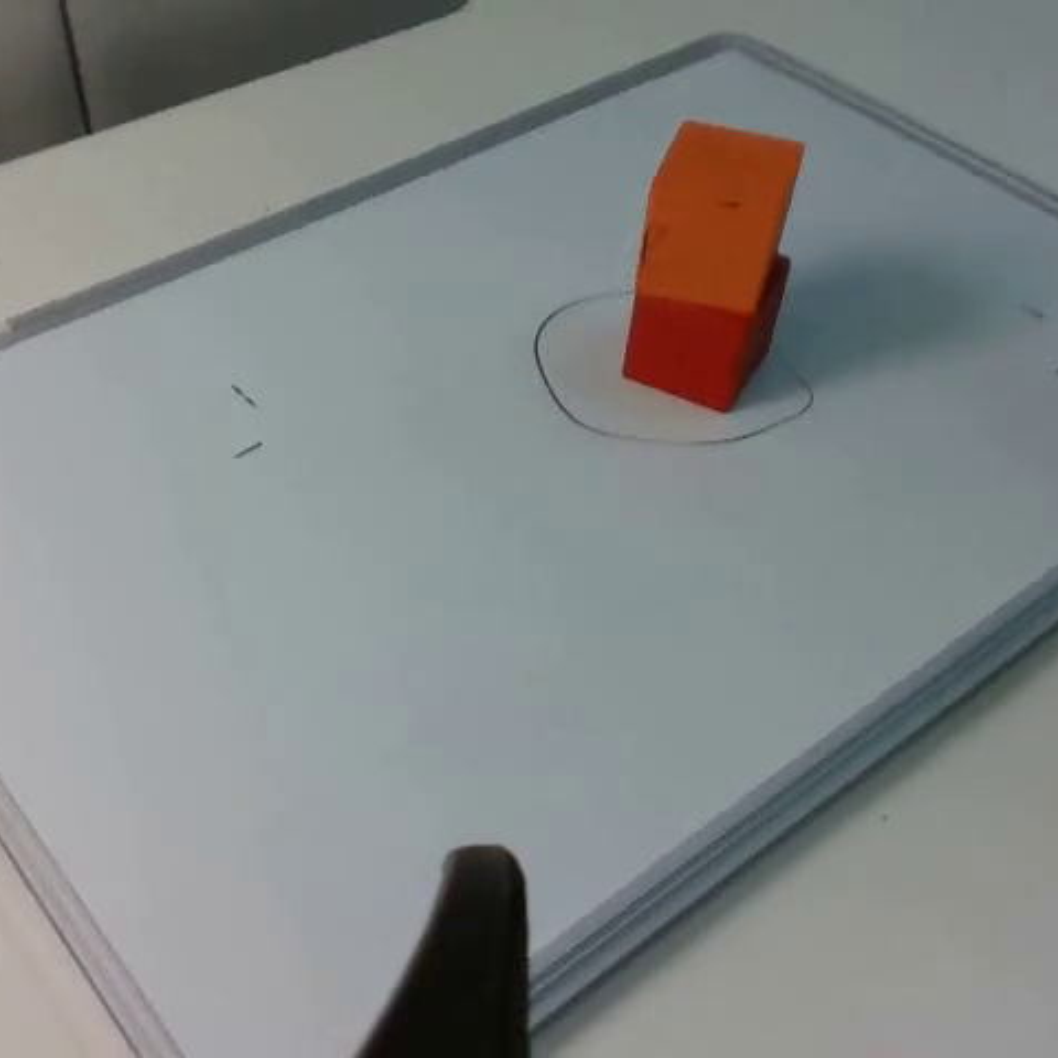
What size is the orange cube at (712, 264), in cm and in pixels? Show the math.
Physical span ≈ 11.2 cm
Edges: (690, 402), (734, 128)
Span in pixels = √((734 − 690)² + (402 − 128)²) = 278 px
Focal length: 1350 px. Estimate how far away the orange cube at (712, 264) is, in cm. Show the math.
Depth = focal length × physical span ÷ span in pixels = 1350 × 11.2 ÷ 278 = 54.4 cm
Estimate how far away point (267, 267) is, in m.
0.652
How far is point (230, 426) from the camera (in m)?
0.572
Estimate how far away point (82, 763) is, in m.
0.460
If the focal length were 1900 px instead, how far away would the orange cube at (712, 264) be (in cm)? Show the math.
Depth = focal length × physical span ÷ span in pixels = 1900 × 11.2 ÷ 278 = 76.5 cm
